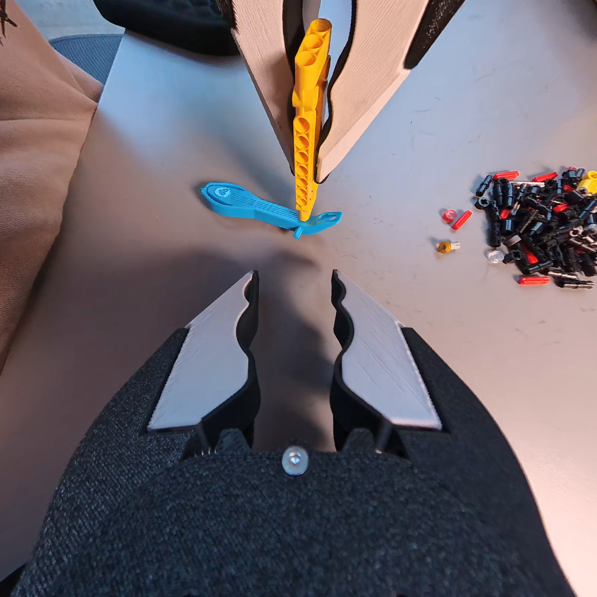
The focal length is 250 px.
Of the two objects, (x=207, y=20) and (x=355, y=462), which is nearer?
(x=355, y=462)

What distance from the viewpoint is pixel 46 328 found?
0.535ft

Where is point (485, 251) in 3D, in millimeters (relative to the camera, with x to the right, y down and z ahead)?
(125, -32, 167)

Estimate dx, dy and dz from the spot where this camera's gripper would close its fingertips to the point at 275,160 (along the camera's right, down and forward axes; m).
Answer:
(-0.017, -0.091, 0.040)

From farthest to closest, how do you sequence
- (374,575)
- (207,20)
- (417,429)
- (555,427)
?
(207,20) → (555,427) → (417,429) → (374,575)

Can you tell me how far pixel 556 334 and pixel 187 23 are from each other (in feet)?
1.191

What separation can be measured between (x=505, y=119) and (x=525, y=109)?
0.78 inches

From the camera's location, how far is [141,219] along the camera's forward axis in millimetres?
183

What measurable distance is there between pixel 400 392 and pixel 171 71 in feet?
1.007

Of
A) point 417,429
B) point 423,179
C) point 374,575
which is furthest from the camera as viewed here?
point 423,179

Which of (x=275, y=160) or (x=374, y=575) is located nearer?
(x=374, y=575)

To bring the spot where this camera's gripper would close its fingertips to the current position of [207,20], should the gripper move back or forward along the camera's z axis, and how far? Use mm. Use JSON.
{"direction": "forward", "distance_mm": 57}

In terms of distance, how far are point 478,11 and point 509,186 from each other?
0.195 m

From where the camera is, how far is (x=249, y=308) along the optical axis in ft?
0.338

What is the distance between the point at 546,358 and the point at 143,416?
20.4cm

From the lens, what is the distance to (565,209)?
16.4 centimetres

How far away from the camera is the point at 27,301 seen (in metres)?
0.169

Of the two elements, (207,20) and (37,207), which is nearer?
(37,207)

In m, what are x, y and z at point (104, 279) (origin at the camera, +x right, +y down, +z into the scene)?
(-0.133, -0.013, 0.171)

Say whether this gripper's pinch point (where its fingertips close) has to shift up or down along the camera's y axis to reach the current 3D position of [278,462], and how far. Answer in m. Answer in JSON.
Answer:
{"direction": "down", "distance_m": 0.048}

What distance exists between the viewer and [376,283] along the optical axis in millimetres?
164

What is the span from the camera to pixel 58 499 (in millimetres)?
50

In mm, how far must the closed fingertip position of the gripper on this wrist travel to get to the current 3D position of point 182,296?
79

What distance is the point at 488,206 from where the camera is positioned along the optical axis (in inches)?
6.86

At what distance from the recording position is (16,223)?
5.60 inches

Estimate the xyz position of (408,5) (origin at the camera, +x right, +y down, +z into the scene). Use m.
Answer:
(0.031, -0.082, 0.070)

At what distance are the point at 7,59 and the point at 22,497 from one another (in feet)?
0.863
